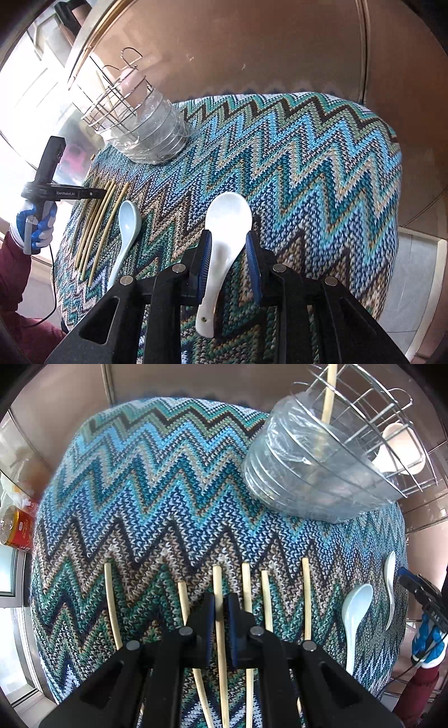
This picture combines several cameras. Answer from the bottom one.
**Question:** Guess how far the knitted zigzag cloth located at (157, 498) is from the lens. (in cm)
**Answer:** 12.3 centimetres or so.

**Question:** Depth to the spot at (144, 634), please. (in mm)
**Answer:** Somewhere near 105 millimetres.

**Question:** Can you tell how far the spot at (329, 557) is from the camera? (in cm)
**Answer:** Depth: 15.0 centimetres.

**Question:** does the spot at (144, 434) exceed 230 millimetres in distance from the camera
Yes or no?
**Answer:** No.

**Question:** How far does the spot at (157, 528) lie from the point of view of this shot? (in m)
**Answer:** It's about 0.120 metres away.

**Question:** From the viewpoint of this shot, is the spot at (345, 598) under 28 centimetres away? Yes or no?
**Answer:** Yes.

